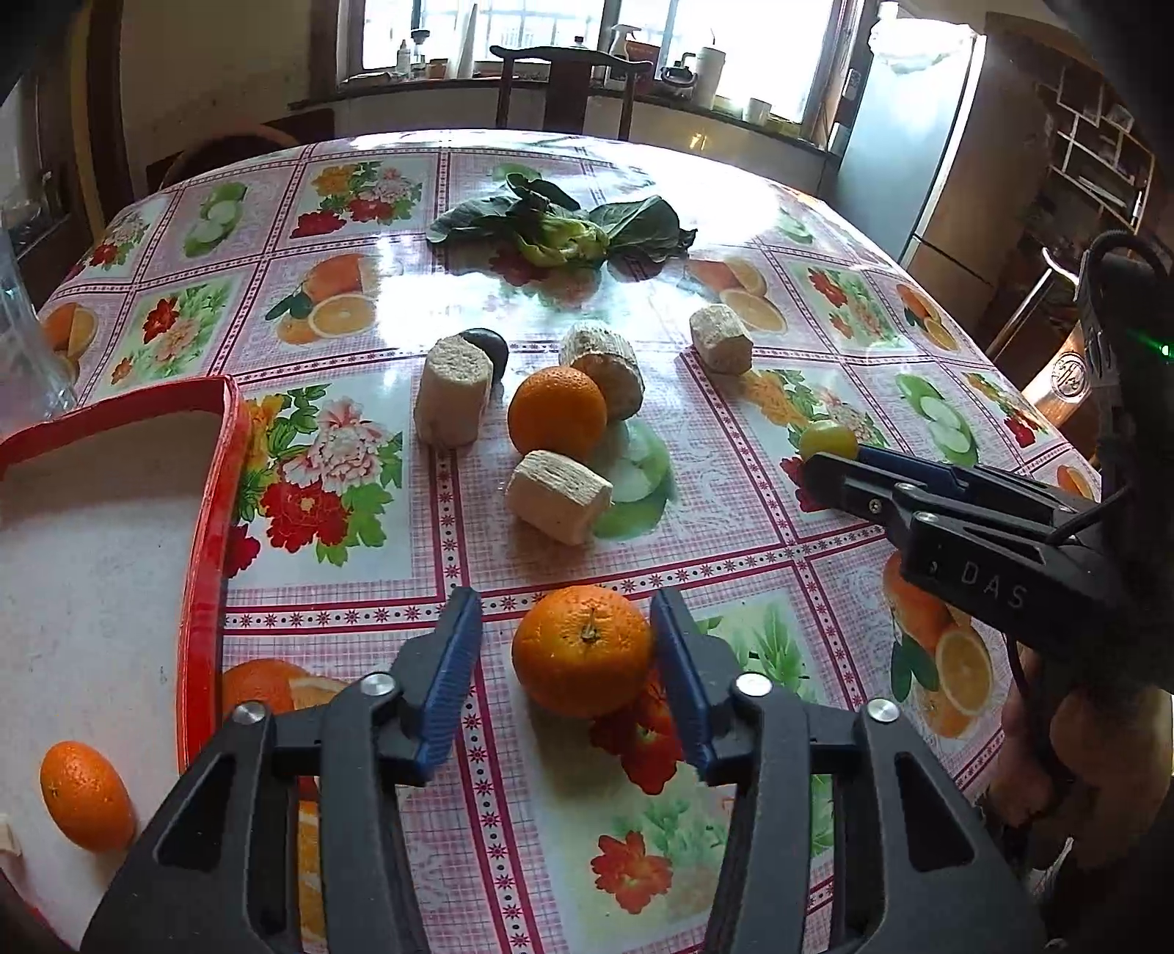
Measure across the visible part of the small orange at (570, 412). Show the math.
True span ≈ 3.3 cm
Edges: (509, 406), (606, 417)
Apparent span = √((606 - 509)² + (417 - 406)²) = 98 px
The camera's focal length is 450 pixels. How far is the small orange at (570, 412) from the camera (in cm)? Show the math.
Distance from the camera = focal length × true span / apparent span = 450 × 3.3 / 98 = 15.2 cm
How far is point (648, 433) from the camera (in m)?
0.182
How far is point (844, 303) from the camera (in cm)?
29.2
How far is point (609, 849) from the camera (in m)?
0.089
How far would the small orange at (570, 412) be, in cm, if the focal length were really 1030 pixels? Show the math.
Distance from the camera = focal length × true span / apparent span = 1030 × 3.3 / 98 = 34.7 cm
